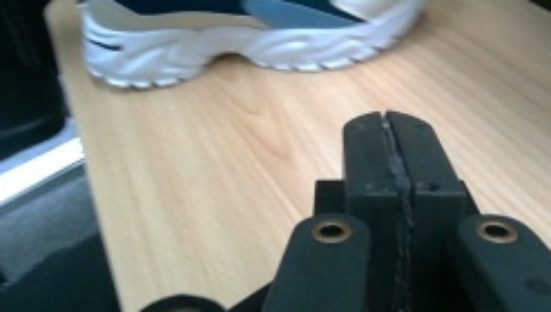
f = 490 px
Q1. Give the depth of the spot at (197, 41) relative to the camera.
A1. Close to 0.299 m.

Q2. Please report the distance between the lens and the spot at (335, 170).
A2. The depth is 0.243 m.

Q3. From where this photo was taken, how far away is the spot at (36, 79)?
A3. Approximately 0.399 m.

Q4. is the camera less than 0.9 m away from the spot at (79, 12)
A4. Yes.

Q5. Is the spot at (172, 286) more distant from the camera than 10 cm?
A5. Yes.

